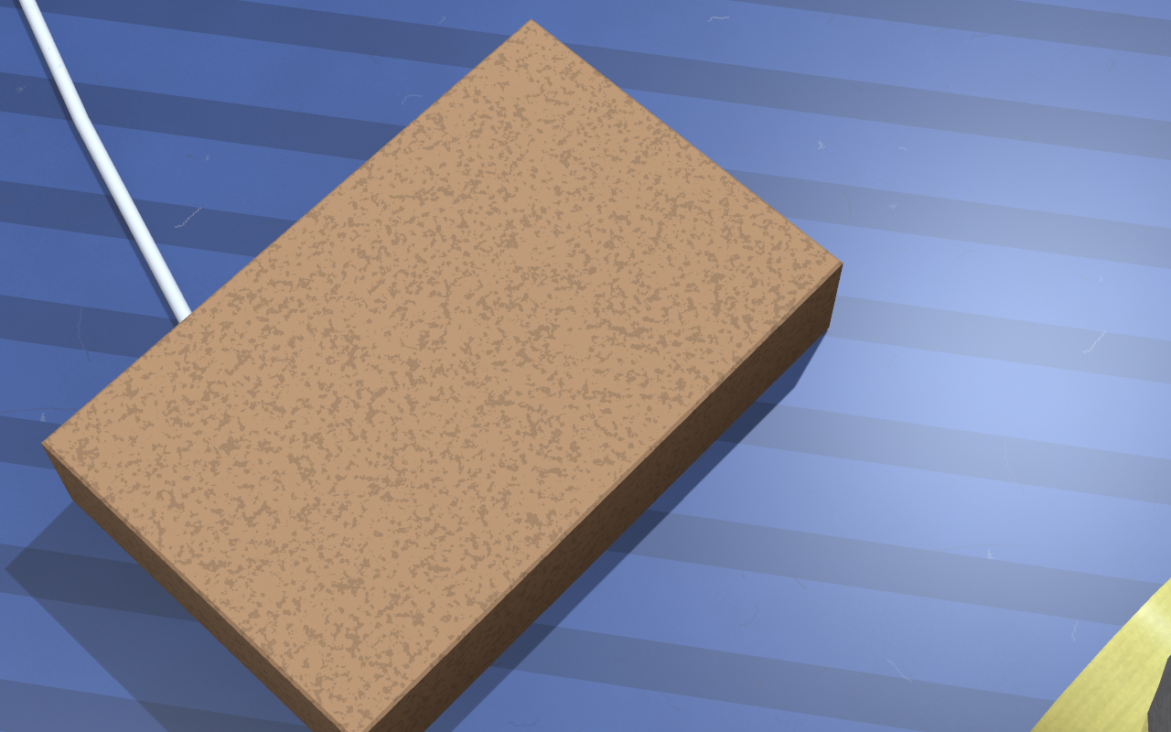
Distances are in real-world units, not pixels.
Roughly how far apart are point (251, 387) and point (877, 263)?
164 mm

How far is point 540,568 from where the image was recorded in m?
0.478

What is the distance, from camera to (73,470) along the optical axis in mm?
484

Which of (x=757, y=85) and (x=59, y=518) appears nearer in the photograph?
(x=59, y=518)

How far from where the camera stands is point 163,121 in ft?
1.857

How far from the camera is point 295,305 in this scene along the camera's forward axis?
502 millimetres

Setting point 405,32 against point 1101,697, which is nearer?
point 1101,697

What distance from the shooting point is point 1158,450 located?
0.524 metres

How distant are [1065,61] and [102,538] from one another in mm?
280

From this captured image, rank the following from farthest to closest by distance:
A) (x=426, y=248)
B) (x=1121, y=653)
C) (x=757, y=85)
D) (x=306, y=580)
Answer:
(x=757, y=85), (x=426, y=248), (x=306, y=580), (x=1121, y=653)

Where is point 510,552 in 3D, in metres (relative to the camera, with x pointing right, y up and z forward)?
(-0.017, -0.041, 0.475)

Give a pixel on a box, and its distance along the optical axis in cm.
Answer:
[446, 389], 49.3 cm

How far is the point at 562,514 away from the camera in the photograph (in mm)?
479

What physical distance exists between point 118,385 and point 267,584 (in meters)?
0.061

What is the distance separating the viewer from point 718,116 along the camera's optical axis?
56.7cm

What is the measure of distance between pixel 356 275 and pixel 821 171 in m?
0.131

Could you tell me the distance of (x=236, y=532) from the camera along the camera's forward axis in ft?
1.565

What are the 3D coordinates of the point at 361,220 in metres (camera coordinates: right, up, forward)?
(-0.053, 0.035, 0.512)
